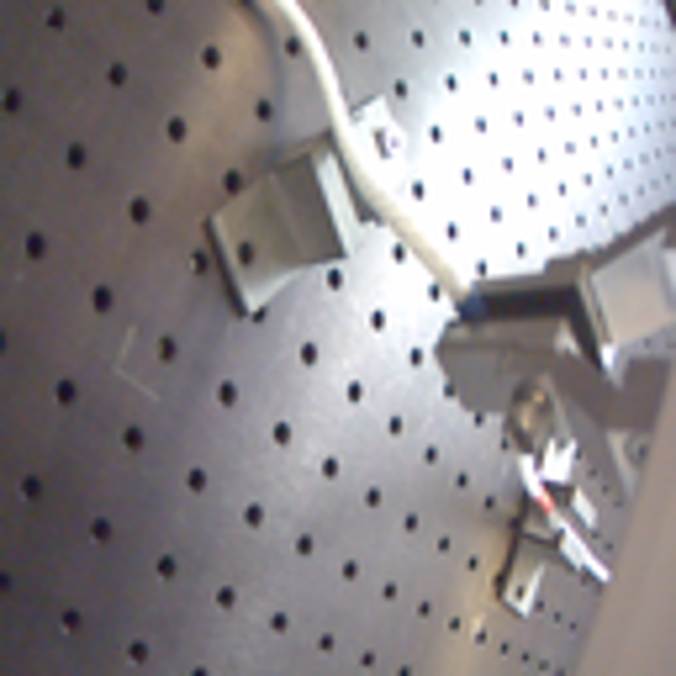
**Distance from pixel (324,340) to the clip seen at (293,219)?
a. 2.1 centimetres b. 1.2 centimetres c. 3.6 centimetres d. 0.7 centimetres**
c.

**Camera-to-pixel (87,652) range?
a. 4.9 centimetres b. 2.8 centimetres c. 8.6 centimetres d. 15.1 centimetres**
d.

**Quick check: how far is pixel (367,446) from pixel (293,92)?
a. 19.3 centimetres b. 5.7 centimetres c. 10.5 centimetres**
c.

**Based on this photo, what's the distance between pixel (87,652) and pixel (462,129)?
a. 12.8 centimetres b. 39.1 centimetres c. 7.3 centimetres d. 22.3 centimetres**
d.

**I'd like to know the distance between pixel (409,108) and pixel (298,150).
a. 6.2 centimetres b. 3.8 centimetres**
a.

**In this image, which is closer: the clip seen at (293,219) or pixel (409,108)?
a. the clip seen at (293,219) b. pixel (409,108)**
a.

